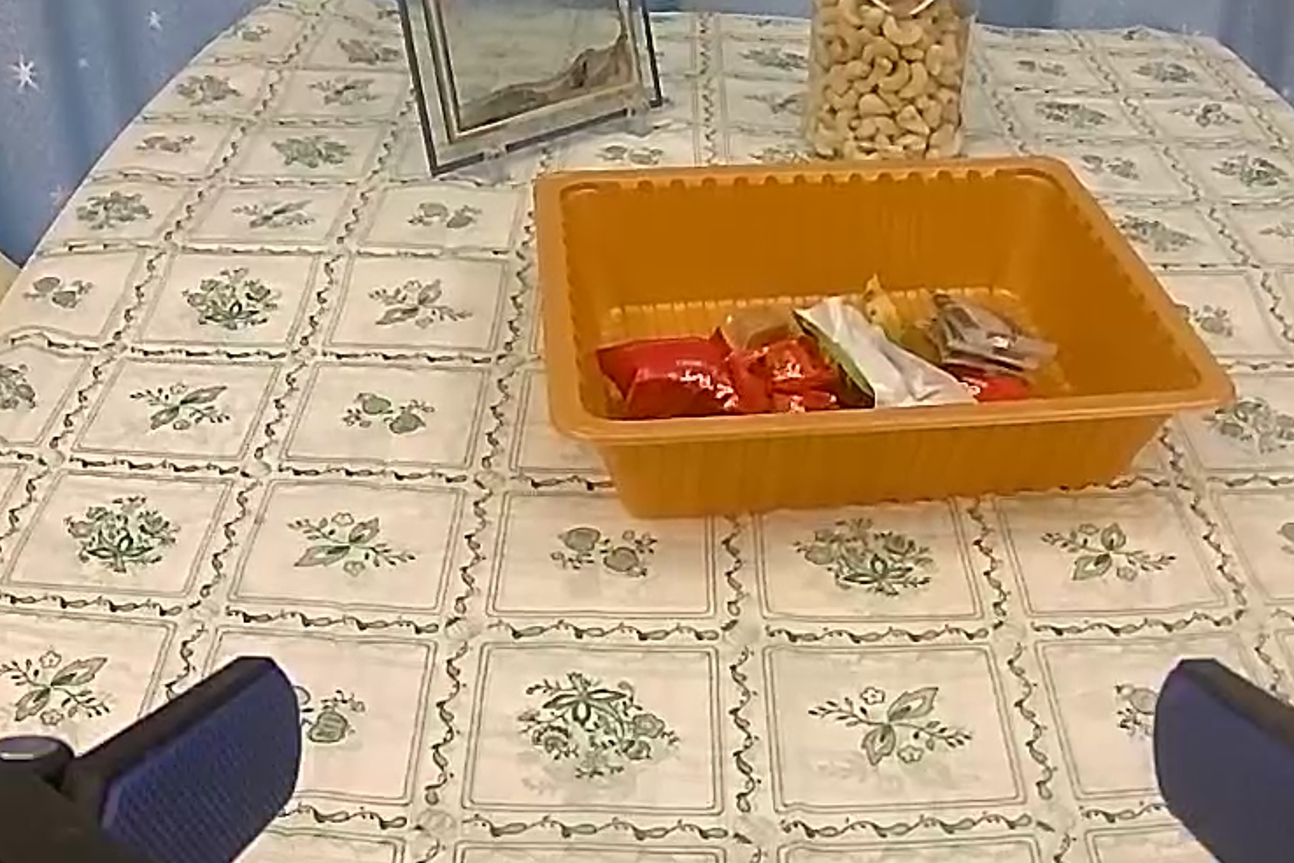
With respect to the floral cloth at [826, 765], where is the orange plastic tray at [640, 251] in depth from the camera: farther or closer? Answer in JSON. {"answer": "farther"}
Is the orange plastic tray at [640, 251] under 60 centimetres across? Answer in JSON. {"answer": true}
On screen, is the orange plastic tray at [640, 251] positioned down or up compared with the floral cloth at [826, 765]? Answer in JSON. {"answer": "up"}
